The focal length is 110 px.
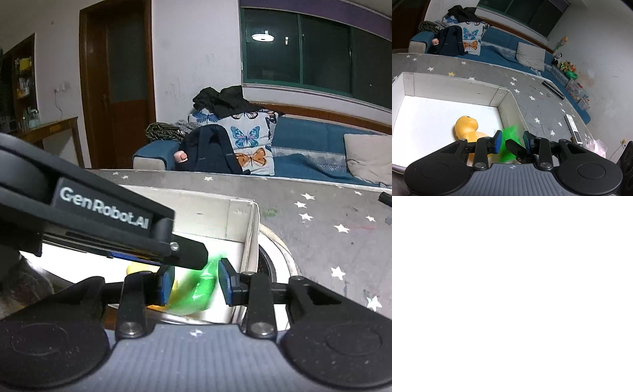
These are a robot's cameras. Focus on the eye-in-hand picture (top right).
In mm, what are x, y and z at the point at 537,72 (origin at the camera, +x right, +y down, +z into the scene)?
(417, -576, 1826)

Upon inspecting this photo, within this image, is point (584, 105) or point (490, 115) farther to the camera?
point (584, 105)

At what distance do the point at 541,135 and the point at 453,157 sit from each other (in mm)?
303

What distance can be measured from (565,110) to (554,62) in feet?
6.716

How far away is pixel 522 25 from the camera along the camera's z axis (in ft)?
6.653

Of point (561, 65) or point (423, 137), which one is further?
point (561, 65)

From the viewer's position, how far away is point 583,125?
0.536m

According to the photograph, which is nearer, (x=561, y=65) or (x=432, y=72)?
(x=432, y=72)

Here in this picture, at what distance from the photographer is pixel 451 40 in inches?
33.74

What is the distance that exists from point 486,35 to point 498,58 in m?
0.448

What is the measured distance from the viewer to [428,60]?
0.311 m

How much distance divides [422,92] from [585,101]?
6.935 feet

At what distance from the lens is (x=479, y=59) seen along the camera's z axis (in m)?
1.215

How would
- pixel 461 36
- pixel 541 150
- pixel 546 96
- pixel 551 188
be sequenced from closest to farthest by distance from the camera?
pixel 551 188 → pixel 541 150 → pixel 546 96 → pixel 461 36

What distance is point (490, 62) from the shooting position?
4.219 feet

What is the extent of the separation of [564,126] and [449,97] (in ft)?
1.392

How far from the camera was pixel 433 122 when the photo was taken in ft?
0.625

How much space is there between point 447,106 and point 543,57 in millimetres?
2097

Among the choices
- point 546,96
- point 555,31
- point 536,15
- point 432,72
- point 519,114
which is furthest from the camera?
point 555,31

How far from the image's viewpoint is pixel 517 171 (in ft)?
0.183

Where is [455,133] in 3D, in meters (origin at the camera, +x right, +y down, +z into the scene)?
(-0.110, 0.052, 0.190)

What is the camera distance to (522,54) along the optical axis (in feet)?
5.917

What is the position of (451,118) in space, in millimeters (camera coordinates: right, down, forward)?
(-137, 27, 223)
